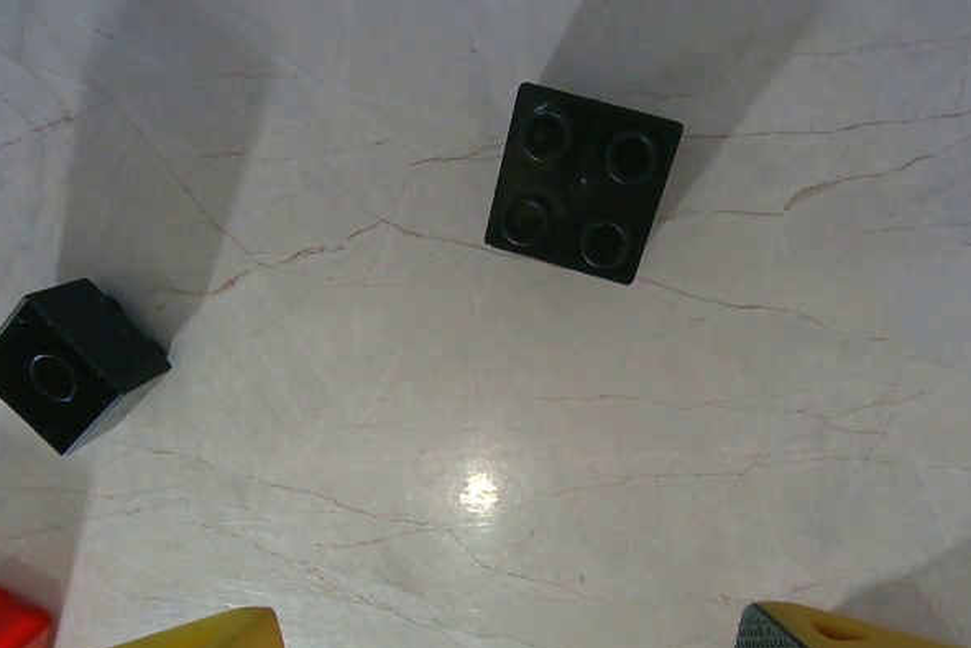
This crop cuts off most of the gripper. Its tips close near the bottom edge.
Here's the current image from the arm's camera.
<question>sideways + vertical offset from gripper axis to the one-stud black brick at (68, 361)
Use a full sentence.</question>
<answer>To aim the arm at the one-stud black brick at (68, 361), jog it 10.8 cm left and 1.1 cm up.</answer>
<question>Tell me the along-axis distance from the gripper's tips to the one-stud black brick at (68, 361). Use a full sentence.</question>
<answer>In the pointing direction, the distance still to close between the jaws and the one-stud black brick at (68, 361) is 7.7 cm.</answer>
